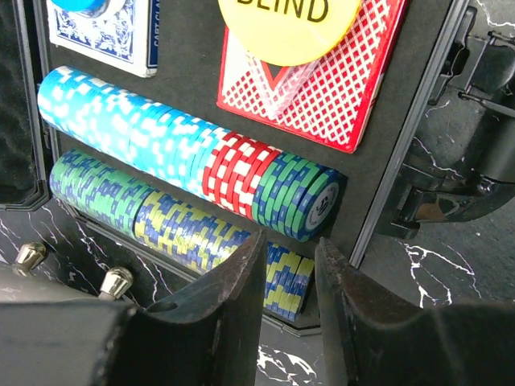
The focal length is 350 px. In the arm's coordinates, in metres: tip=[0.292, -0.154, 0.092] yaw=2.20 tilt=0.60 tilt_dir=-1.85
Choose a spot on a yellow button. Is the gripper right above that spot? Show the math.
Yellow button: pixel (290, 21)
Where the gripper would land: (295, 230)
Offset right in the image ≈ 0.001 m
Offset up in the image ≈ 0.083 m
Image right, in the arm's axes = (cos(yaw), sin(yaw)) = (cos(2.20), sin(2.20)) = (-0.589, 0.808)
Image up, in the arm's axes = (-sin(yaw), cos(yaw)) = (-0.808, -0.589)
Move = offset right × image right + offset up × image up = 0.001 × (-0.589, 0.808) + 0.083 × (-0.808, -0.589) = (-0.068, -0.048) m
Target = tip + move = (0.292, -0.154) + (-0.068, -0.048) = (0.224, -0.202) m
Length of the move = √((-0.068)² + (-0.048)²) = 0.083 m
Lined up (within 0.02 m)? 0.083 ≥ 0.02, so no
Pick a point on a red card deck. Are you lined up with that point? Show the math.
Red card deck: pixel (322, 92)
Where the gripper would land: (295, 230)
Offset right in the image ≈ 0.008 m
Offset up in the image ≈ 0.059 m
Image right, in the arm's axes = (cos(yaw), sin(yaw)) = (cos(2.20), sin(2.20)) = (-0.589, 0.808)
Image up, in the arm's axes = (-sin(yaw), cos(yaw)) = (-0.808, -0.589)
Move = offset right × image right + offset up × image up = 0.008 × (-0.589, 0.808) + 0.059 × (-0.808, -0.589) = (-0.052, -0.028) m
Target = tip + move = (0.292, -0.154) + (-0.052, -0.028) = (0.240, -0.182) m
Length of the move = √((-0.052)² + (-0.028)²) = 0.059 m
Lined up (within 0.02 m)? 0.059 ≥ 0.02, so no
